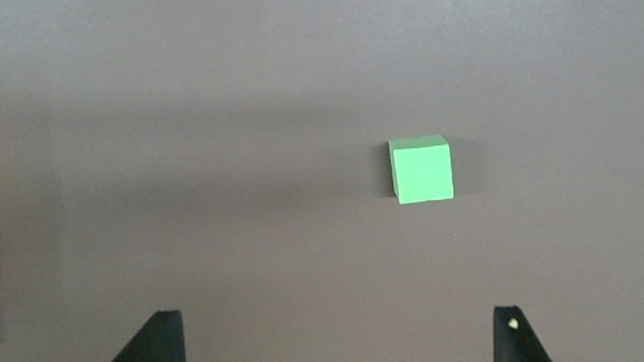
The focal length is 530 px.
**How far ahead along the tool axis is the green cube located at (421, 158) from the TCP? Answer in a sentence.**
For the fingertips to be even with the green cube located at (421, 158), the arm must advance 393 millimeters.

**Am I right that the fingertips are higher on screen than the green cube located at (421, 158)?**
No.

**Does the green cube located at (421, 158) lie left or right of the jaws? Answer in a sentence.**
The green cube located at (421, 158) lies to the gripper's right.

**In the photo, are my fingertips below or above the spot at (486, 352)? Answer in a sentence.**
In the photo, the fingertips are above the spot at (486, 352).

